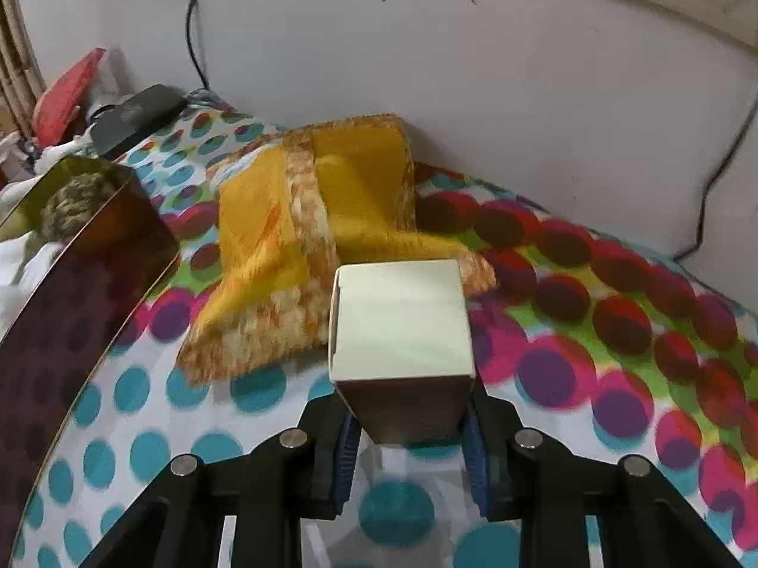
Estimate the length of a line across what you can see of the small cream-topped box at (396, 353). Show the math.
True span: about 2.9 cm
Edges: (328, 357), (472, 349)
Apparent span = sqrt((472 - 328)^2 + (357 - 349)^2) = 144 px
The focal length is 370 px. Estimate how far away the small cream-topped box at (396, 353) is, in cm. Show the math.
Distance from the camera = focal length * true span / apparent span = 370 * 2.9 / 144 = 7.5 cm
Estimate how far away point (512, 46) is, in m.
0.14
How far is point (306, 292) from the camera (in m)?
0.12
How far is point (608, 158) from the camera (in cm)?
14.7
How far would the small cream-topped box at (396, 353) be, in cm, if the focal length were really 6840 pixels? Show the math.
Distance from the camera = focal length * true span / apparent span = 6840 * 2.9 / 144 = 137.8 cm
